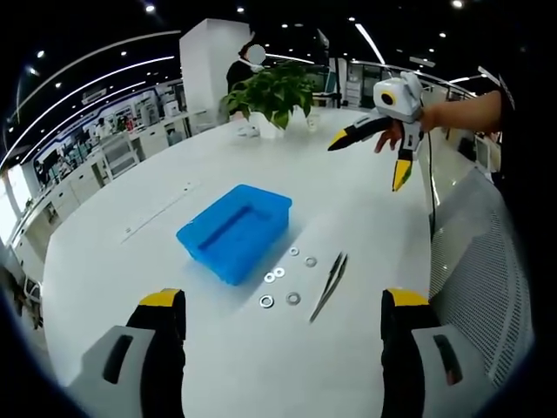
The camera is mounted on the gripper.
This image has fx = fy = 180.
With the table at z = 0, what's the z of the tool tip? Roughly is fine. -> 11 centimeters
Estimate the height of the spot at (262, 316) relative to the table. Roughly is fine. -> 0 centimeters
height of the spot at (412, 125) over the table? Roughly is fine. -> 19 centimeters
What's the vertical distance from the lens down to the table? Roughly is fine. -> 23 centimeters
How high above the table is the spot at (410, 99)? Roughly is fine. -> 23 centimeters
